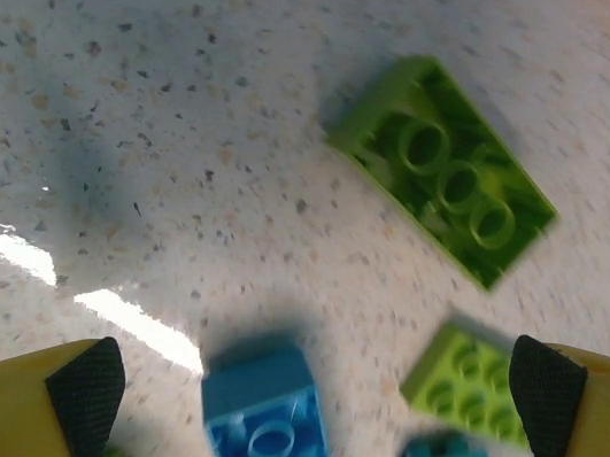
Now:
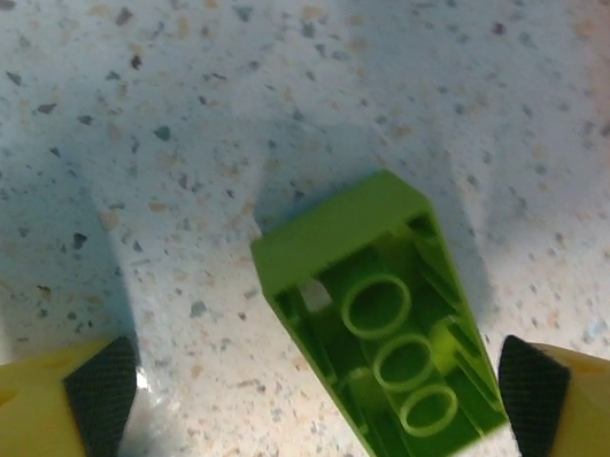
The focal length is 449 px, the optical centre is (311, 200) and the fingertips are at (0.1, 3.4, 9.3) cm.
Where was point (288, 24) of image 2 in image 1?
out of view
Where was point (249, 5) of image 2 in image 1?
out of view
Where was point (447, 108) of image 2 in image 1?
[431, 0]
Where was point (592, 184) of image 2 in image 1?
[568, 25]
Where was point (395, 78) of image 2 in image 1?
out of view
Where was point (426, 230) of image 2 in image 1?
[439, 79]
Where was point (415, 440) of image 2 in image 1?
[490, 252]
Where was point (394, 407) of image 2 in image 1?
[466, 227]
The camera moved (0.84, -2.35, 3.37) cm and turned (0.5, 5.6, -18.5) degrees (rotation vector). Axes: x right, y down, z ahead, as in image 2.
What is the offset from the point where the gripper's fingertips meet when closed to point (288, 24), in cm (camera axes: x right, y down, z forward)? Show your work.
Same point in image 1: out of view, so can't triangulate
Depth by eye ≈ 8.0 cm
Right of the camera = (x − centre x) × depth ÷ focal length = (288 − 311) × 8.0 ÷ 449 = -0.4 cm
Down from the camera = (y − centre y) × depth ÷ focal length = (24 − 200) × 8.0 ÷ 449 = -3.1 cm
Offset = (right, down, depth) − fingertips = (-0.4, -3.1, 8.0) − (0.1, 3.4, 9.3) = (-0.5, -6.5, -1.3) cm
Is that point where the fingertips would close? no
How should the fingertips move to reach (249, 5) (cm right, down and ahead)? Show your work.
Same point in image 1: out of view, so can't triangulate
Depth by eye ≈ 7.7 cm
Right of the camera = (x − centre x) × depth ÷ focal length = (249 − 311) × 7.7 ÷ 449 = -1.1 cm
Down from the camera = (y − centre y) × depth ÷ focal length = (5 − 200) × 7.7 ÷ 449 = -3.3 cm
Offset = (right, down, depth) − fingertips = (-1.1, -3.3, 7.7) − (0.1, 3.4, 9.3) = (-1.2, -6.7, -1.6) cm
Is that point where the fingertips would close? no
